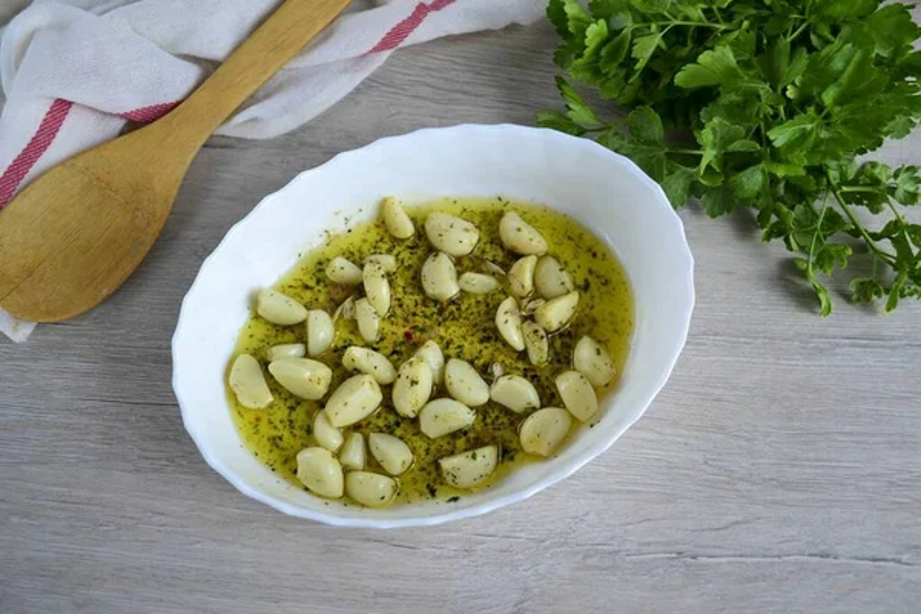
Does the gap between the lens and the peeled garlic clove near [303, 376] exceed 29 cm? yes
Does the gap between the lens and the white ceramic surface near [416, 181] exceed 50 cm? yes
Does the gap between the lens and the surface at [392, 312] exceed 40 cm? yes
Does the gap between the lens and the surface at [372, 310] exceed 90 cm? no
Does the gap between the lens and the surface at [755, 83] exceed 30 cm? yes
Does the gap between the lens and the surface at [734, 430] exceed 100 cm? no
